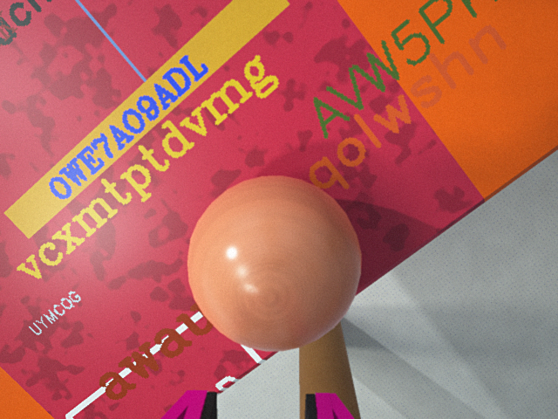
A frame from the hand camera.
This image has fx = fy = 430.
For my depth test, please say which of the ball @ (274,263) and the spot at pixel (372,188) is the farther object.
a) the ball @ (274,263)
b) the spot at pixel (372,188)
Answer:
b) the spot at pixel (372,188)
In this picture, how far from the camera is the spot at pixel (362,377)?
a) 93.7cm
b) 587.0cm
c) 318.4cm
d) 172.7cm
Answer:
a) 93.7cm
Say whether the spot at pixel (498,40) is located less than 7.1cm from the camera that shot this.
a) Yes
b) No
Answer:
b) No
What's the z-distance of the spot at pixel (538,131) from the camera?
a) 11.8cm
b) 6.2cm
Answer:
a) 11.8cm
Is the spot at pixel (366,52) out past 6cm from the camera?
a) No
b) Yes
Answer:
b) Yes
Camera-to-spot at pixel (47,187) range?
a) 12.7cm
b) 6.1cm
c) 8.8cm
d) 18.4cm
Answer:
a) 12.7cm
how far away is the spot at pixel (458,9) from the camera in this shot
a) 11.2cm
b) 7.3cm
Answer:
a) 11.2cm
